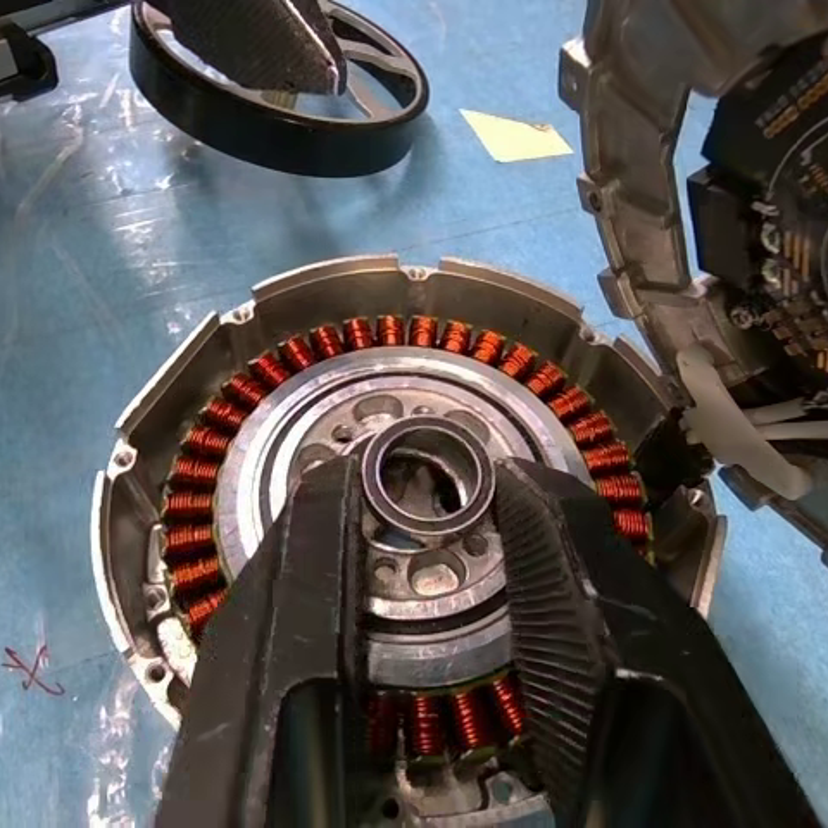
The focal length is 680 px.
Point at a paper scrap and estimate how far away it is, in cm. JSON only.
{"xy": [518, 135], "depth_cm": 20.7}
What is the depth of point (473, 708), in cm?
9.0
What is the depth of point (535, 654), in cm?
7.7
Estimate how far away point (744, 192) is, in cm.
7.6
